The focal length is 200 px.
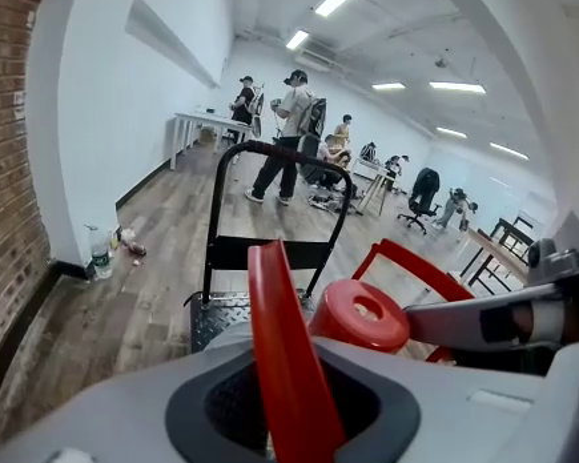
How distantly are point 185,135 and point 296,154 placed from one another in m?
3.153

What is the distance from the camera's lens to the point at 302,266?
31.58 inches

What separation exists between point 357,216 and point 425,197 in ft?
4.791

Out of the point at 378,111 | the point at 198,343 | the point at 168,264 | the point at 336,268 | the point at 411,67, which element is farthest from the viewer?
the point at 378,111

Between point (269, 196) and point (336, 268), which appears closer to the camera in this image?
point (336, 268)

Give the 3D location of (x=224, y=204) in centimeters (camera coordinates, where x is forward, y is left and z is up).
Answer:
(194.2, 65.4, 27.7)

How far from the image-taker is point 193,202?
176.4 centimetres

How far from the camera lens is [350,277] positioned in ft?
5.113

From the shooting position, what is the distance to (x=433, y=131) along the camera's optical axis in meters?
4.917

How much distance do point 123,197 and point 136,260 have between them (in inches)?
28.90

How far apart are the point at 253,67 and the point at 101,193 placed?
5270 millimetres

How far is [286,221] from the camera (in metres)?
2.067

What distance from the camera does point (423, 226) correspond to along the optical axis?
346.6 centimetres

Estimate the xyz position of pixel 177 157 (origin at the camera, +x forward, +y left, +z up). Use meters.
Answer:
(2.748, 1.716, 1.152)

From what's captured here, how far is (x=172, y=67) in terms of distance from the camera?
1598mm

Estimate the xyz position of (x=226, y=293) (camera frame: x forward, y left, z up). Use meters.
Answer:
(0.832, 0.274, -0.272)

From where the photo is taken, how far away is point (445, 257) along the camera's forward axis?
2.846 metres

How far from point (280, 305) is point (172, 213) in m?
1.722

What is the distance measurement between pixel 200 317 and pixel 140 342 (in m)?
0.307

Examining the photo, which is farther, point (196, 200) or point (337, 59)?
point (337, 59)

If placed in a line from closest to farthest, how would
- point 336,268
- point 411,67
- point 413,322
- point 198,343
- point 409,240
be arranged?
point 413,322 → point 198,343 → point 336,268 → point 409,240 → point 411,67

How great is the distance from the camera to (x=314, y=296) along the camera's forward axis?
1.257 metres

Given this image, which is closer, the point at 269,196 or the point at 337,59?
the point at 269,196
